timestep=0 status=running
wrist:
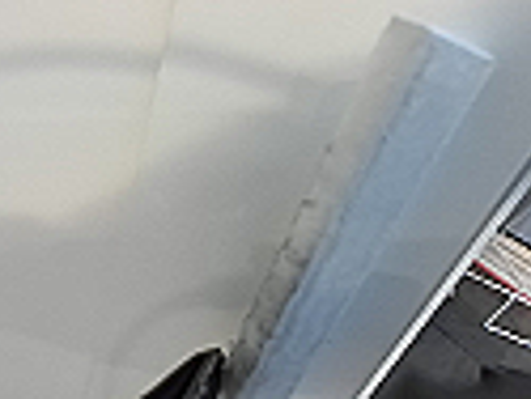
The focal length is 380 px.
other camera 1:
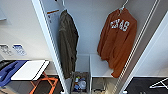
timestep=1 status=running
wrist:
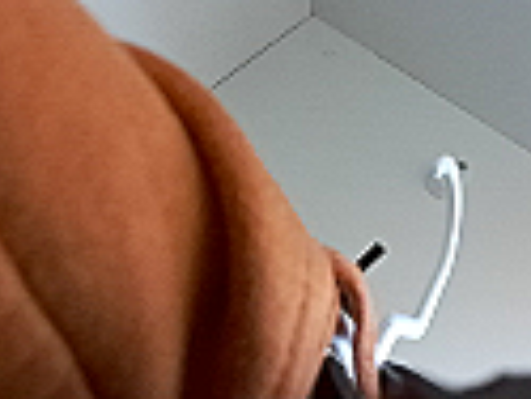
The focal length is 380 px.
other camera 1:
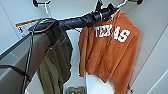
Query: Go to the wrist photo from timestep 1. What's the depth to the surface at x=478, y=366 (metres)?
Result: The surface at x=478, y=366 lies at roughly 0.26 metres from the camera.
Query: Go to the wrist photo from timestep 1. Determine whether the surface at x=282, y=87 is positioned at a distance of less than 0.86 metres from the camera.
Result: yes
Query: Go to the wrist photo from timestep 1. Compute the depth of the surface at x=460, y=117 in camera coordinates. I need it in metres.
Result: The estimated depth of the surface at x=460, y=117 from the camera is 0.37 metres.
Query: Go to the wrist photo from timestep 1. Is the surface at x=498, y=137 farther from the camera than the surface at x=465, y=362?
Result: yes
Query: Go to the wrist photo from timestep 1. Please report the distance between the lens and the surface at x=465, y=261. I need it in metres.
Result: Looking through the camera, the surface at x=465, y=261 is about 0.30 metres away.
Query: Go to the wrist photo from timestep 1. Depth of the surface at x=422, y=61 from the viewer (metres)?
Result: From where the picture was taken, the surface at x=422, y=61 is about 0.38 metres away.
